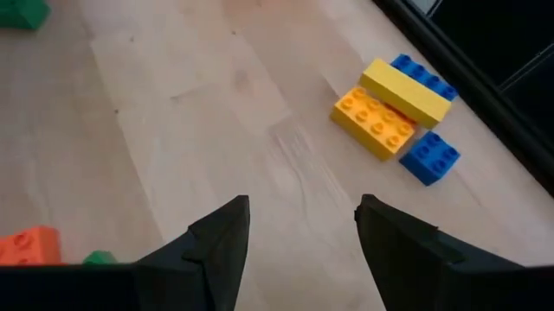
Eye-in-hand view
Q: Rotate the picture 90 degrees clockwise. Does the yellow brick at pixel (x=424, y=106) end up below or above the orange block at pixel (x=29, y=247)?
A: below
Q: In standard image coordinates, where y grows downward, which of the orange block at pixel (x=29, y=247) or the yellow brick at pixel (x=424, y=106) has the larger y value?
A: the orange block
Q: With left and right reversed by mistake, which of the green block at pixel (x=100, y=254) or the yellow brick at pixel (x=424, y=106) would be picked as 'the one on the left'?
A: the yellow brick
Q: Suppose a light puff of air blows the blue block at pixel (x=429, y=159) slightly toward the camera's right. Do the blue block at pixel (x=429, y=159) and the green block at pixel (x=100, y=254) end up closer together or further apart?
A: further apart
